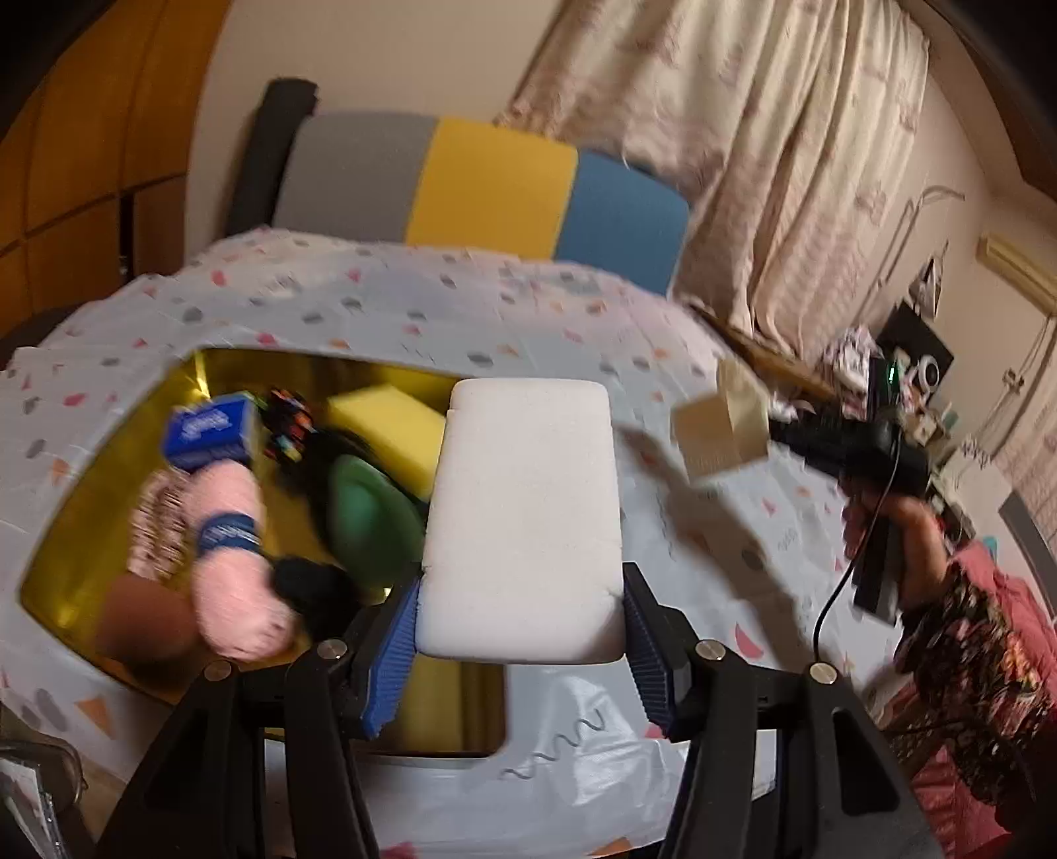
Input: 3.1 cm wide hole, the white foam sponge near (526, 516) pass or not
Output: Nope
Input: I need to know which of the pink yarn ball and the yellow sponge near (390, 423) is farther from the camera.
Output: The yellow sponge
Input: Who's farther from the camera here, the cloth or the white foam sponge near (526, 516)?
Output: The cloth
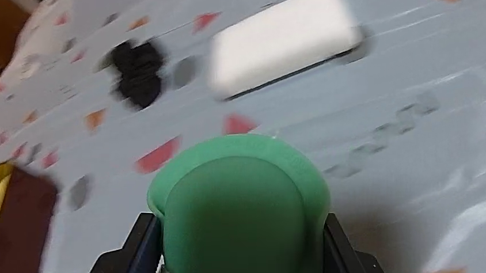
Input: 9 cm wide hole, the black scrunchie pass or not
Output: Yep
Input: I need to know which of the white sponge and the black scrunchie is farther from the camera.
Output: The black scrunchie
